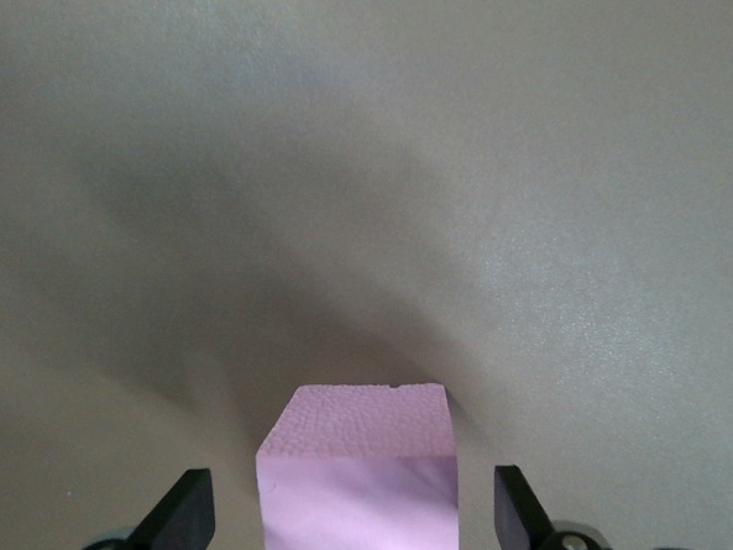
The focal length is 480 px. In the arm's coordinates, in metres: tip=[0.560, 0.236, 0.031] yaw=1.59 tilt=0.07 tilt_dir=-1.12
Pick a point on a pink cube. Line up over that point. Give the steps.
Pink cube: pixel (360, 496)
Spot straight below the gripper: (354, 472)
Offset right in the picture ≈ 0.005 m
Offset up in the picture ≈ 0.006 m, ignoring height (the point only appears below the landing spot because of the viewpoint)
Picture right, in the arm's axes = (cos(yaw), sin(yaw)) = (cos(1.59), sin(1.59)) = (-0.019, 1.000)
Picture up, in the arm's axes = (-sin(yaw), cos(yaw)) = (-1.000, -0.019)
Move = offset right · picture right + offset up · picture up = 0.005 · (-0.019, 1.000) + 0.006 · (-1.000, -0.019) = (-0.006, 0.005) m
Target = tip + move = (0.560, 0.236) + (-0.006, 0.005) = (0.554, 0.241) m
Distance to move = √((-0.006)² + 0.005²) = 0.008 m
Already lined up (within 0.02 m)? 0.008 < 0.02, so yes
